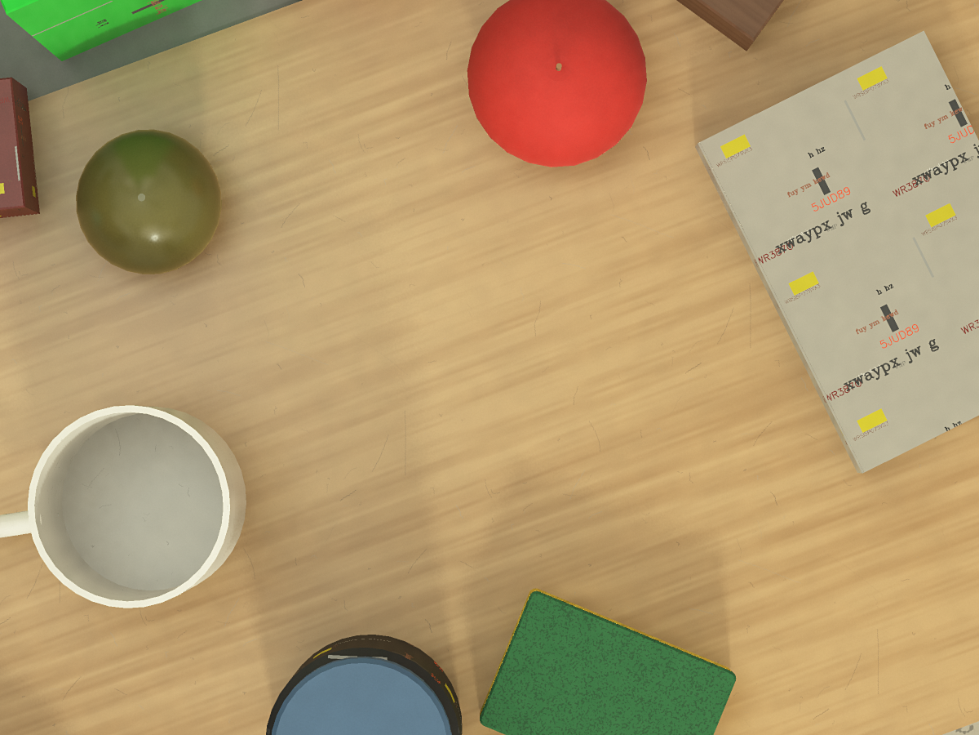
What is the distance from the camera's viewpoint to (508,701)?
61.92 inches

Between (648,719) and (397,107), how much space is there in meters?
0.309

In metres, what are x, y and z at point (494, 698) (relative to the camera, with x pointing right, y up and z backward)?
(0.002, -0.152, -1.573)

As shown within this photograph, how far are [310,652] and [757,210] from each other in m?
0.294

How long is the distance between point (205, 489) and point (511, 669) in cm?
16.8

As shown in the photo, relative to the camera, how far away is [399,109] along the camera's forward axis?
161.1 cm

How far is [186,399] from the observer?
160.8 centimetres

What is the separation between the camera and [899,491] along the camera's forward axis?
1608 millimetres

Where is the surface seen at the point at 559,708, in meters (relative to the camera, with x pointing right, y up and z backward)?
(0.032, -0.157, -1.573)

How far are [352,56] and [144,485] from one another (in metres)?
0.224

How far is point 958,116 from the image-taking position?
1.589m

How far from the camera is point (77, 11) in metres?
1.493

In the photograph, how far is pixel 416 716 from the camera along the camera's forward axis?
1487 millimetres

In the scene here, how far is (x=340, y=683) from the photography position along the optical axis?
4.880 ft
